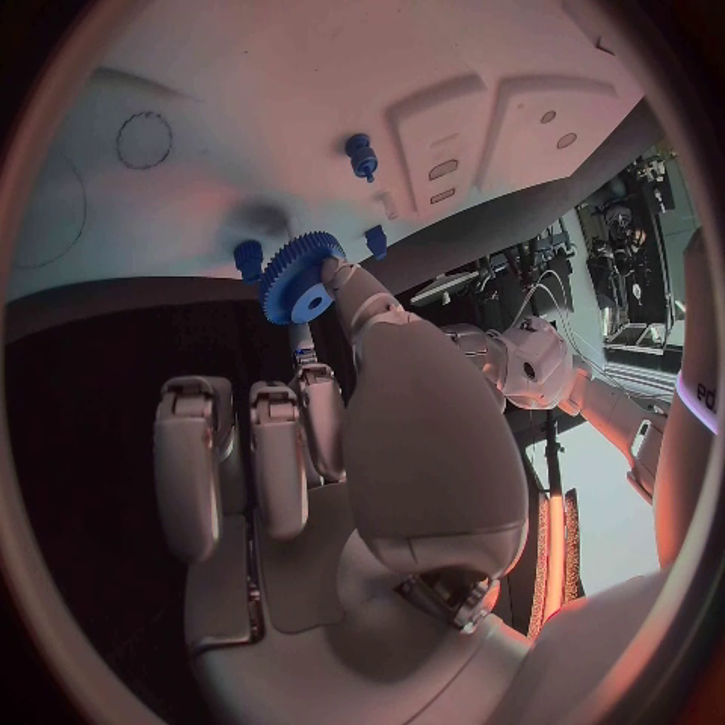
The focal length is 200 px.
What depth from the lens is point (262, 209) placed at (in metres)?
0.108

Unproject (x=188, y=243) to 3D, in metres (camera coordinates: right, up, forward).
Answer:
(-0.110, 0.062, 0.097)

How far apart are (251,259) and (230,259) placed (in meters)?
0.025

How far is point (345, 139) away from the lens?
0.083 meters

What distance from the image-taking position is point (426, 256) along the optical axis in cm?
35.8

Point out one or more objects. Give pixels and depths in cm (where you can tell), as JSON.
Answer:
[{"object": "gear", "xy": [302, 278]}, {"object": "small blue peg", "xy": [248, 257], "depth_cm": 13.2}, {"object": "board", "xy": [302, 77]}]

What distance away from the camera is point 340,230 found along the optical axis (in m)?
0.173

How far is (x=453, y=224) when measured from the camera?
0.248m

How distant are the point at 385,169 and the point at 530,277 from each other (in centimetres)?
79.0

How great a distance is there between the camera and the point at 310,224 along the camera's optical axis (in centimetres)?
14.7

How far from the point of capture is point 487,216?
242mm

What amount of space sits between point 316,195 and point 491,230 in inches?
14.13

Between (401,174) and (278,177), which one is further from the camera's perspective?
(401,174)

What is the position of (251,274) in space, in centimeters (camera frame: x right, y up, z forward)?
(-8.0, 5.4, 13.8)

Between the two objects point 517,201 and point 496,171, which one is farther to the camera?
point 517,201

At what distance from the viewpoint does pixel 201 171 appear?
0.062m

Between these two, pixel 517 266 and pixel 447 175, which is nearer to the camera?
pixel 447 175

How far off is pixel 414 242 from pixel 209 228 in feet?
0.861
